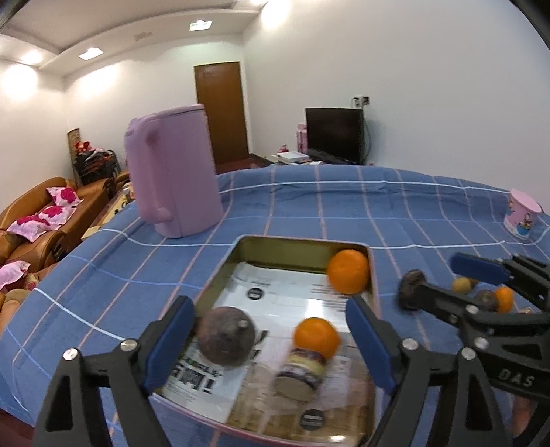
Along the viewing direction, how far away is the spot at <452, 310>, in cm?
I'd estimate 8.8 centimeters.
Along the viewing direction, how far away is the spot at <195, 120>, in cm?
I'd estimate 32.1 centimeters.
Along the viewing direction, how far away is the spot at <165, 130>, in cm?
I'd estimate 28.6 centimeters.
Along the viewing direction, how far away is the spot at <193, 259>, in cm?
I'd estimate 30.1 centimeters.
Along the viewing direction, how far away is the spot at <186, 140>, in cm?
I'd estimate 31.8 centimeters.
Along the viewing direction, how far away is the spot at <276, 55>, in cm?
I'd estimate 243.7 centimeters.
